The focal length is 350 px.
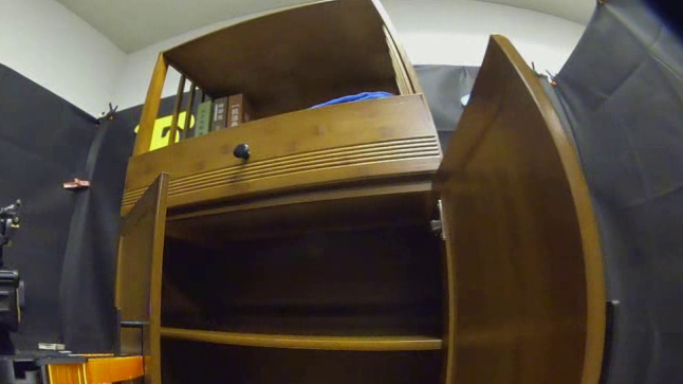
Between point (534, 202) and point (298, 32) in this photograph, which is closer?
point (534, 202)

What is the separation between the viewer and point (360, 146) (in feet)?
1.56

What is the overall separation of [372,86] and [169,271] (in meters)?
0.79

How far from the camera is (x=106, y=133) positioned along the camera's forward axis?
3.918 feet

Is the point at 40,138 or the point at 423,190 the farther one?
the point at 40,138

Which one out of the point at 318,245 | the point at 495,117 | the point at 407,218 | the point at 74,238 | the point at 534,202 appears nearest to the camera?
the point at 534,202

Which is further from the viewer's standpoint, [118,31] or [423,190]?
[118,31]

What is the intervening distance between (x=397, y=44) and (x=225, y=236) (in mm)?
578

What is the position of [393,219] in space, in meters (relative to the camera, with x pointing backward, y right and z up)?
(-0.622, 0.097, -0.054)

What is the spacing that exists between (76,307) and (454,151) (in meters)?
1.23

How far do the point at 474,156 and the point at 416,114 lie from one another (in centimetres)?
23.1

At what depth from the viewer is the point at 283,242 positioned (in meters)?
0.77

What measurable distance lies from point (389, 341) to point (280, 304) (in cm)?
40.7

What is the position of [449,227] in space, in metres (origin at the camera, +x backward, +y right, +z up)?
(-0.374, 0.125, -0.040)

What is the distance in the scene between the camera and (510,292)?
0.20m

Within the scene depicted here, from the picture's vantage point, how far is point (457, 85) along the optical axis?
113.4cm

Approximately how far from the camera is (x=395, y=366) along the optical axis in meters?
0.65

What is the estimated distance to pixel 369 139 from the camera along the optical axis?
478 mm

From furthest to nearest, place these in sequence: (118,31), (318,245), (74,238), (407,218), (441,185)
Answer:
1. (118,31)
2. (74,238)
3. (318,245)
4. (407,218)
5. (441,185)

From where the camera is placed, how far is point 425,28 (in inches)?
58.57

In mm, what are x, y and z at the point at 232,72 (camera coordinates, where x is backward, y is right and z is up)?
(-900, -288, 409)

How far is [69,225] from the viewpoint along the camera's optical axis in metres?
0.94

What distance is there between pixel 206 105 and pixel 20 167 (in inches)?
29.40
